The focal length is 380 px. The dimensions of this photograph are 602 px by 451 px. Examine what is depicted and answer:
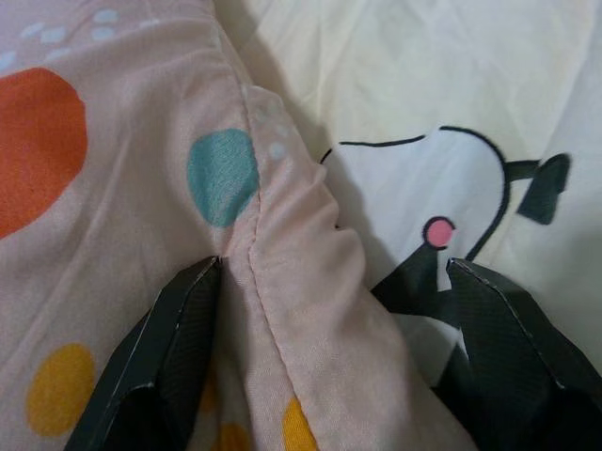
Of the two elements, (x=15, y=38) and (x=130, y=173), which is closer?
(x=130, y=173)

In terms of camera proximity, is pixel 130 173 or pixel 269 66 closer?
pixel 130 173

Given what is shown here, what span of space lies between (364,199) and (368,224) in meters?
0.010

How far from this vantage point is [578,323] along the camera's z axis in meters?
0.095

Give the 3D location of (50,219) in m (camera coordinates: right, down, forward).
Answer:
(-0.058, -0.001, 0.088)

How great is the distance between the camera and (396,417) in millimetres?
81

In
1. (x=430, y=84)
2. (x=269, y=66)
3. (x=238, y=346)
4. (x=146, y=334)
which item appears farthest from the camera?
(x=269, y=66)

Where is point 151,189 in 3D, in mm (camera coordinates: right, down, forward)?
(-41, -9, 105)

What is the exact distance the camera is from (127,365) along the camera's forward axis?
0.219 feet

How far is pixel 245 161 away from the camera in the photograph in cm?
11.3

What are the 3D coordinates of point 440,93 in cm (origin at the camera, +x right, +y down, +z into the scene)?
(5.3, -4.9, 14.4)

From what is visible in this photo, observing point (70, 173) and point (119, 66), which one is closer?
point (70, 173)

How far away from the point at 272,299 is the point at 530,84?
0.113 m

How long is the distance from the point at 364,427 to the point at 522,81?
0.123m

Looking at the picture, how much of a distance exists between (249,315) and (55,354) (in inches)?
1.64

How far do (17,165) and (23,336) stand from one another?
0.041 m

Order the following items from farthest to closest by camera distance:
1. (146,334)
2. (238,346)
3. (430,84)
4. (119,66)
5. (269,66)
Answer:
(269,66) → (430,84) → (119,66) → (238,346) → (146,334)

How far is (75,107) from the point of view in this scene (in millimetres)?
104

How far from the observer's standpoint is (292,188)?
11.1cm

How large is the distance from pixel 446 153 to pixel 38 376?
0.129m

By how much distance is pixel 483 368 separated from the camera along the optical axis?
0.087 m

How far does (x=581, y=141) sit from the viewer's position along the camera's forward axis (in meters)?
0.111

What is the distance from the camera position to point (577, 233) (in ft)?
0.337
